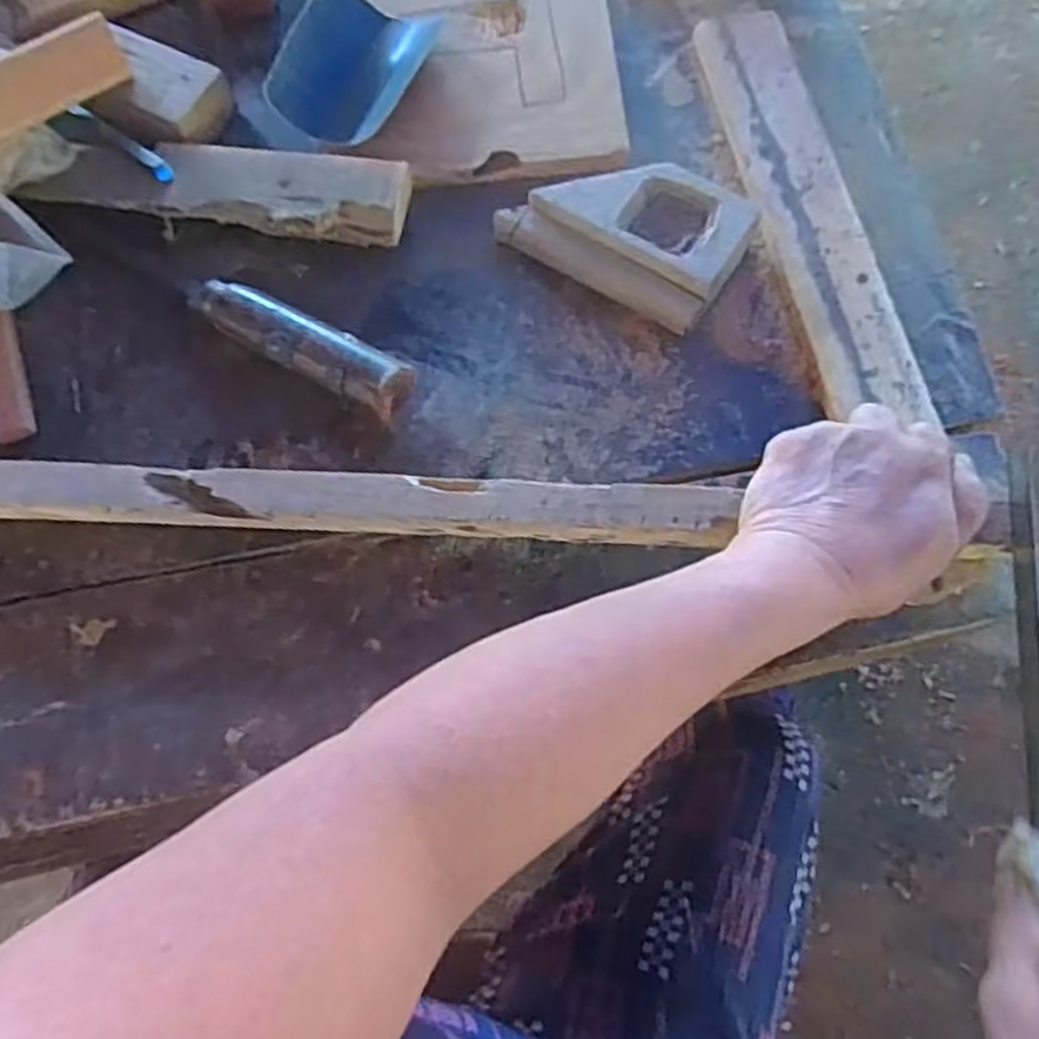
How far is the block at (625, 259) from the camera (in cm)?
46.7
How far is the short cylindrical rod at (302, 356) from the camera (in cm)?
45.1
